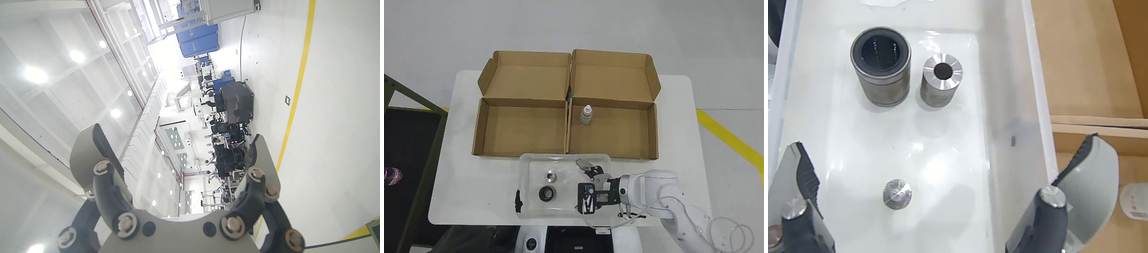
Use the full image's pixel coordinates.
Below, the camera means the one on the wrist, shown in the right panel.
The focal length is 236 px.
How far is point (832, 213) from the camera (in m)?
0.229
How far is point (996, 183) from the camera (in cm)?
24.9
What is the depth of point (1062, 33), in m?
0.311
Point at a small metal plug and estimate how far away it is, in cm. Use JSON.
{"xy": [895, 193], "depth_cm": 18.9}
